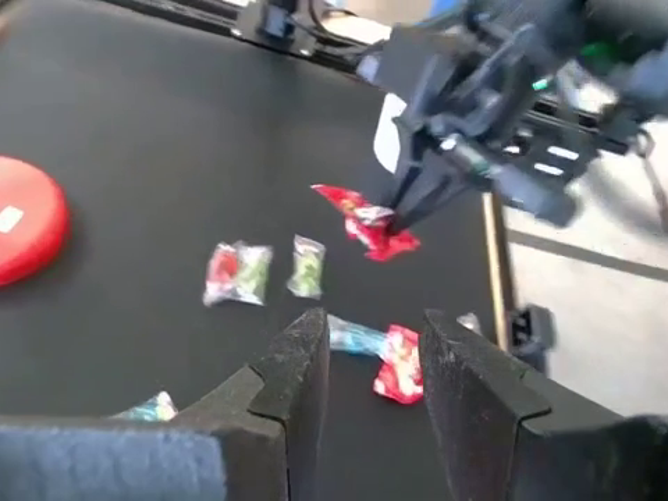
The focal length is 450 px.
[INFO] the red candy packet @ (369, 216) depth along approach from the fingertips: 214 mm
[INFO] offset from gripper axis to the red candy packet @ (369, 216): right: 12 mm and down: 29 mm
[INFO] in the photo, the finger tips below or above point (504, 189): below
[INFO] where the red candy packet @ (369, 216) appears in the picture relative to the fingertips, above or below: above
